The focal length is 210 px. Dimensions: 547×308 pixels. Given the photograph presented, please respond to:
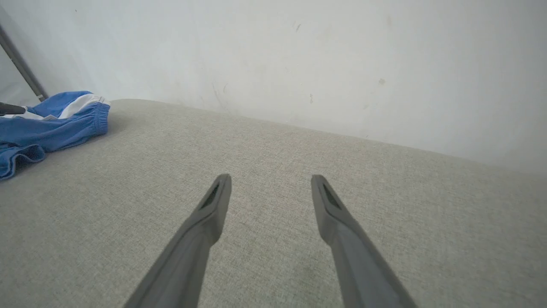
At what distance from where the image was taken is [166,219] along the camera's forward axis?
7.28 inches

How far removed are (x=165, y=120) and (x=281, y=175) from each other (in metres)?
0.259

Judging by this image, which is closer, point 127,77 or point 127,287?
point 127,287

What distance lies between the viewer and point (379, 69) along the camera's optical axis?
34.5 cm

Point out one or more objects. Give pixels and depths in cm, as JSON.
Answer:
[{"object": "garment", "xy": [55, 124], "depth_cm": 30.3}, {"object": "pale wall", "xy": [299, 64], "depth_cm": 40.6}]

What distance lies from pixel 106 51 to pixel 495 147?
1056mm

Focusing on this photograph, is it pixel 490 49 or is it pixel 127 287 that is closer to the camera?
pixel 127 287

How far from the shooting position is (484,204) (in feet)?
0.608

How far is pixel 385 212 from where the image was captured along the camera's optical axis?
181 millimetres

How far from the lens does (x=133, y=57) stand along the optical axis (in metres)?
0.642

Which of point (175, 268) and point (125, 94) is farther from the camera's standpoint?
point (125, 94)

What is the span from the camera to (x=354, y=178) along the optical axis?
8.61 inches

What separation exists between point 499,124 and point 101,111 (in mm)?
620

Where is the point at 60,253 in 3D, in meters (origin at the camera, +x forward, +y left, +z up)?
(0.165, 0.174, -0.082)

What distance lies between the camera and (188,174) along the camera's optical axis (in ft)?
0.764

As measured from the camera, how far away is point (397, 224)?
16.9 centimetres

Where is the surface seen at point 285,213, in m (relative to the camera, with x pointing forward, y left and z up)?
(0.183, -0.012, -0.052)

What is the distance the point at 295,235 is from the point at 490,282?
13.3 cm
